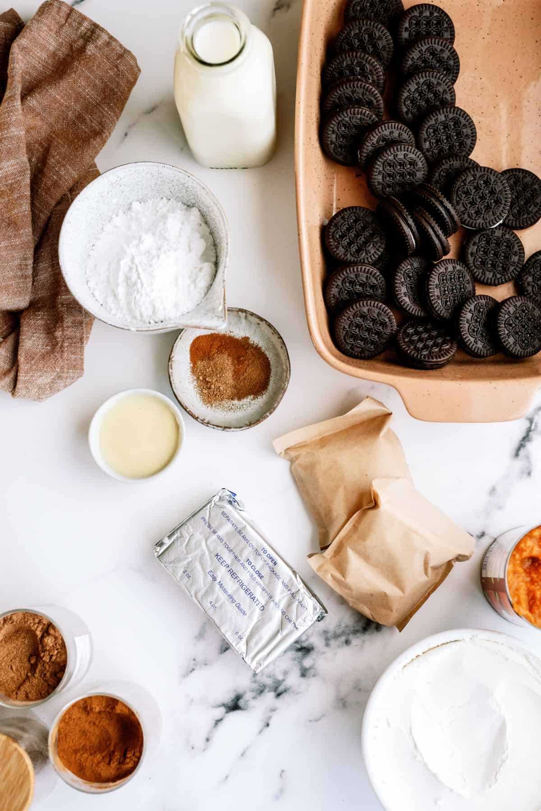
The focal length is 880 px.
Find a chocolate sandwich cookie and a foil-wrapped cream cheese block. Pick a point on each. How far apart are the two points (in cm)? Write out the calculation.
Chocolate sandwich cookie: pixel (494, 255), depth ≈ 64.3 cm
Foil-wrapped cream cheese block: pixel (238, 580), depth ≈ 64.8 cm
Offset in the image plane ≈ 30.3 cm
Depth offset = 64.8 - 64.3 = 0.5 cm
Distance = √(offset in the image plane² + depth offset²) = √(30.3² + 0.5²) = 30.3 cm
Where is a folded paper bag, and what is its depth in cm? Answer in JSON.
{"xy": [392, 553], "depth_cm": 64.5}
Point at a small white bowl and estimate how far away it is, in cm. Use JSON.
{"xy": [120, 199], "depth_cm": 62.5}
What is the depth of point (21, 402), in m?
0.680
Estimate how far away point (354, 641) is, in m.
0.666
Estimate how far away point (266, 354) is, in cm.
66.6
